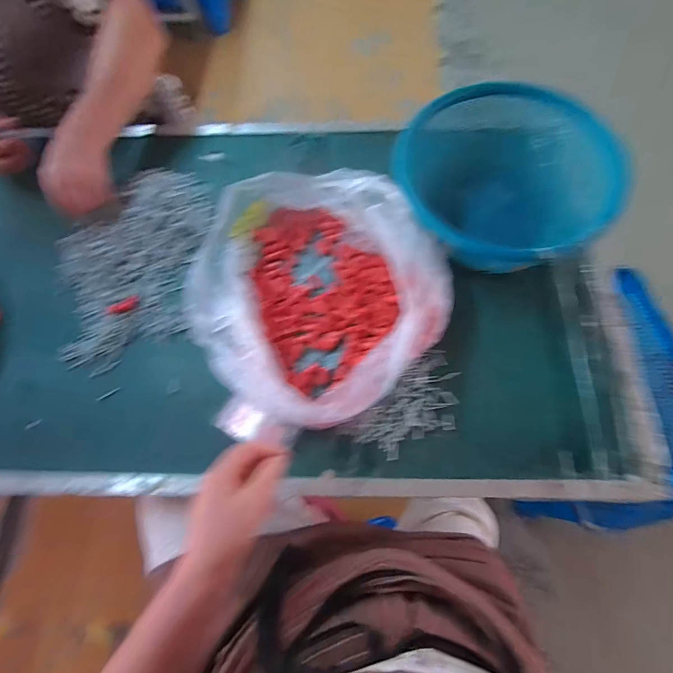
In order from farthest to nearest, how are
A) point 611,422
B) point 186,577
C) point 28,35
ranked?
1. point 28,35
2. point 611,422
3. point 186,577

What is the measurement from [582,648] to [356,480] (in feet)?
3.196

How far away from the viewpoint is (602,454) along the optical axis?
0.456 metres

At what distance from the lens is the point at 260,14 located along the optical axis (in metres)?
1.956

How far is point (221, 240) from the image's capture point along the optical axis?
20.77 inches

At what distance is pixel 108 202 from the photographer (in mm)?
589

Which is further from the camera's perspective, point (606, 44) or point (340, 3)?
point (340, 3)

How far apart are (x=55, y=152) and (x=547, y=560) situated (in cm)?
143.8

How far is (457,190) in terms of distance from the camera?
596 millimetres

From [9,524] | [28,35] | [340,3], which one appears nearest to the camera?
[28,35]

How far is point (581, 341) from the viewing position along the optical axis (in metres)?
0.502

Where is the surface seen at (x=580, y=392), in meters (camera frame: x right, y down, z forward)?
(0.317, 0.073, 0.484)

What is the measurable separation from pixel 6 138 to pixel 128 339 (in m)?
0.364

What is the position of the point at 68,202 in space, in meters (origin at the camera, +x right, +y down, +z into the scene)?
(-0.394, -0.196, 0.547)

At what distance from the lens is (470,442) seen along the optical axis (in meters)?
0.464

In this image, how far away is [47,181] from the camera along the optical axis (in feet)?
1.738

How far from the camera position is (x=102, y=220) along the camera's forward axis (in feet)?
1.934

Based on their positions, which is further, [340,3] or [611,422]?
[340,3]

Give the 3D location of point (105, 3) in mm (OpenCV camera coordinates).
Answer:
(-354, -511, 571)

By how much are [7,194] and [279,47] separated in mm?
1841

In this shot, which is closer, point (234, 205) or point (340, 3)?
point (234, 205)

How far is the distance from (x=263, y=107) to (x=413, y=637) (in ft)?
6.518

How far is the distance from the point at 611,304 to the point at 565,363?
0.118 meters
